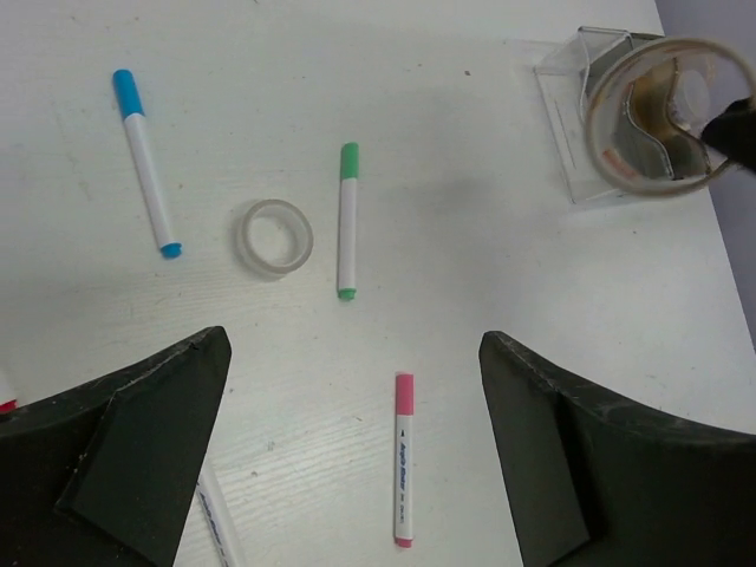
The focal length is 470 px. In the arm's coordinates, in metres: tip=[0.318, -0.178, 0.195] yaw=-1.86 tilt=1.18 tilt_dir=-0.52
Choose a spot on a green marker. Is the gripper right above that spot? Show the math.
Green marker: at (349, 220)
Going straight down, the gripper lands at: (231, 369)
Gap right in the image ~ 0.076 m
Gap up in the image ~ 0.112 m
Image right, in the arm's axes = (cos(yaw), sin(yaw)) = (cos(-1.86), sin(-1.86)) = (-0.285, -0.958)
Image up, in the arm's axes = (-sin(yaw), cos(yaw)) = (0.958, -0.285)
Move = gap right * image right + gap up * image up = 0.076 * (-0.285, -0.958) + 0.112 * (0.958, -0.285) = (0.086, -0.105) m
New position = tip + move = (0.318, -0.178) + (0.086, -0.105) = (0.404, -0.283) m
Distance to move = sqrt(0.086**2 + (-0.105)**2) = 0.136 m
Lined up (within 0.02 m)? 0.136 >= 0.02, so no
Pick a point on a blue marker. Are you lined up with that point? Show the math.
Blue marker: at (148, 161)
Going straight down, the gripper lands at: (231, 369)
Gap right in the image ~ -0.064 m
Gap up in the image ~ 0.126 m
Image right, in the arm's axes = (cos(yaw), sin(yaw)) = (cos(-1.86), sin(-1.86)) = (-0.285, -0.958)
Image up, in the arm's axes = (-sin(yaw), cos(yaw)) = (0.958, -0.285)
Move = gap right * image right + gap up * image up = -0.064 * (-0.285, -0.958) + 0.126 * (0.958, -0.285) = (0.139, 0.025) m
New position = tip + move = (0.318, -0.178) + (0.139, 0.025) = (0.457, -0.153) m
Distance to move = sqrt(0.139**2 + 0.025**2) = 0.141 m
Lined up (within 0.02 m)? 0.141 >= 0.02, so no
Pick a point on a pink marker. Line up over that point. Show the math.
Pink marker: at (404, 458)
Going straight down, the gripper lands at: (231, 369)
Gap right in the image ~ 0.129 m
Gap up in the image ~ -0.061 m
Image right, in the arm's axes = (cos(yaw), sin(yaw)) = (cos(-1.86), sin(-1.86)) = (-0.285, -0.958)
Image up, in the arm's axes = (-sin(yaw), cos(yaw)) = (0.958, -0.285)
Move = gap right * image right + gap up * image up = 0.129 * (-0.285, -0.958) + (-0.061) * (0.958, -0.285) = (-0.095, -0.106) m
New position = tip + move = (0.318, -0.178) + (-0.095, -0.106) = (0.223, -0.284) m
Distance to move = sqrt((-0.095)**2 + (-0.106)**2) = 0.142 m
Lined up already (within 0.02 m)? 0.142 >= 0.02, so no
